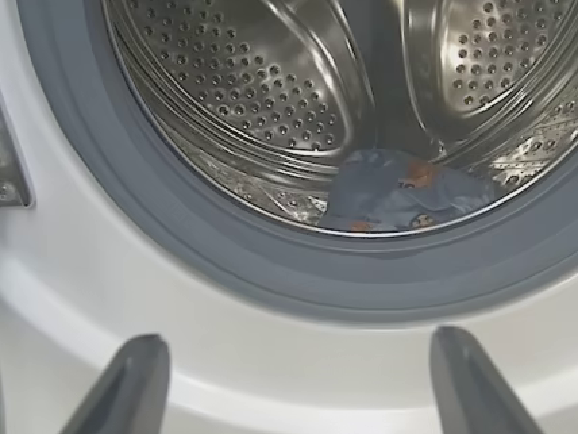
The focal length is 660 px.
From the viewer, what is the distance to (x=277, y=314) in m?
0.37

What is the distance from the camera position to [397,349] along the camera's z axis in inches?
14.99

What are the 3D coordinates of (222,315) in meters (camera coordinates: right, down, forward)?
(-0.038, 0.055, 0.368)

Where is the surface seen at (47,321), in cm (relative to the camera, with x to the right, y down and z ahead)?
(-12.8, 5.6, 35.4)

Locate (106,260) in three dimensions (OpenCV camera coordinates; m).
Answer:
(-0.096, 0.023, 0.350)

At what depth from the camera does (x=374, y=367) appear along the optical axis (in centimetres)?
38.7

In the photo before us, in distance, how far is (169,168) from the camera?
346 millimetres

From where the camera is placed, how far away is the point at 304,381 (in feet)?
1.28

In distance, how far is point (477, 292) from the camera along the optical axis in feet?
1.18

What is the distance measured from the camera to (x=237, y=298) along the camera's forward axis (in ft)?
1.19

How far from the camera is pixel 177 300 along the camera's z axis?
0.36 metres

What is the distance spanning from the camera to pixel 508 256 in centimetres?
34.9
